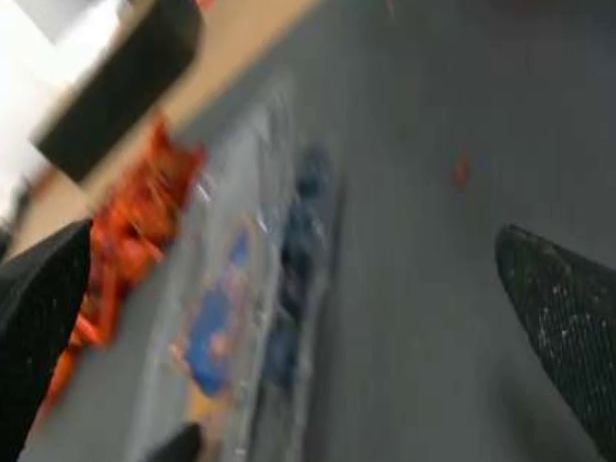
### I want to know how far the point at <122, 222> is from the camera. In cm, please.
40.4

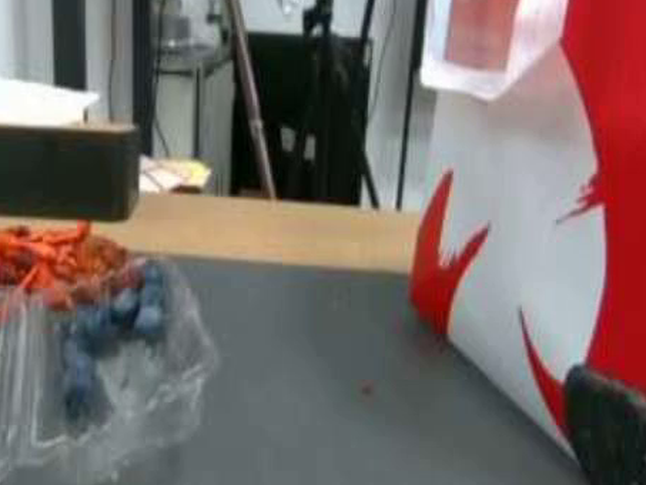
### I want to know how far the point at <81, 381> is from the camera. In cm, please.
39.8

